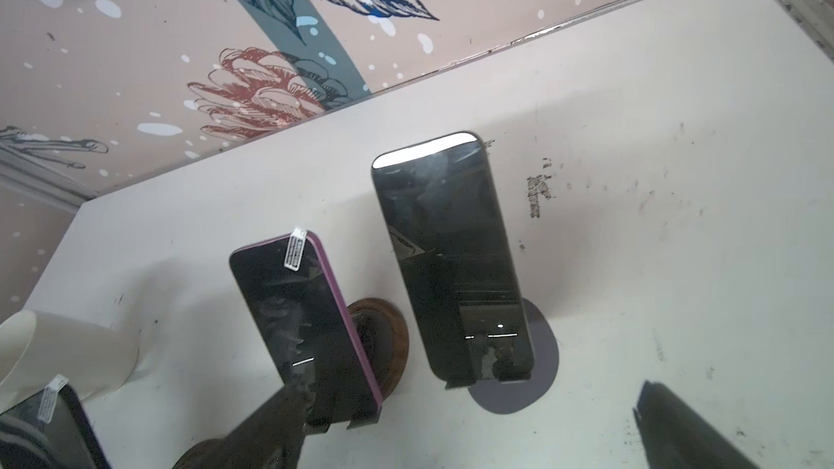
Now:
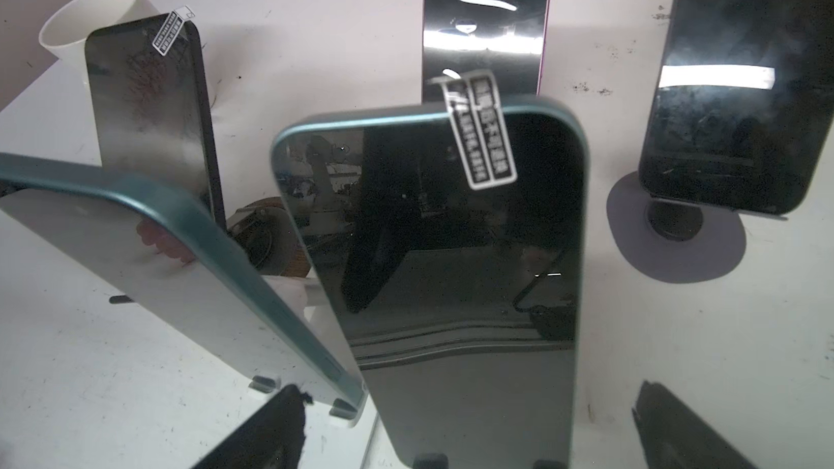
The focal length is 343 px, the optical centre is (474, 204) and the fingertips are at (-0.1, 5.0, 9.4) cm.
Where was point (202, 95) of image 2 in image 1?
[89, 438]
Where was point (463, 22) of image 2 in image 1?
[275, 298]
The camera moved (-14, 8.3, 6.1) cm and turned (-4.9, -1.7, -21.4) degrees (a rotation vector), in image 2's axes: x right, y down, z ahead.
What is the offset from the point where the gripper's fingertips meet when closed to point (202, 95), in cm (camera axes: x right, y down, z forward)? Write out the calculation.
Match in image 1: (89, 438)
Lens distortion: small, but non-square pixels can throw off triangulation
Depth ≈ 19.2 cm
Right of the camera ≈ -15.3 cm
Down from the camera ≈ -5.7 cm
From the fingertips = (right, down, depth) - fingertips = (-15.3, -5.7, 19.2) - (-0.1, 5.0, 9.4) = (-15.2, -10.7, 9.8) cm
Between the fingers? no
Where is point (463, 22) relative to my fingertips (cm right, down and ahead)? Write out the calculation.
Match in image 1: (275, 298)
Lens distortion: small
Corrected for the turn = (275, 298) rotated by (4.9, 1.7, 21.4) degrees = (276, 192)
Disparity in x = 276 - 463 = -187 px
Pixels from centre = 276 - 474 = -198 px
Depth = (focal length * move right - pixels from centre * move ahead) / disparity = (343 * (-14) - (-198) * 6.1) / (-187) = (-4802 - (-1207.8)) / (-187) = -3594.2 / (-187) = 19.2 cm
Right of the camera ≈ -0.6 cm
Down from the camera ≈ -9.5 cm
From the fingertips = (right, down, depth) - fingertips = (-0.6, -9.5, 19.2) - (-0.1, 5.0, 9.4) = (-0.5, -14.5, 9.8) cm
Between the fingers? no
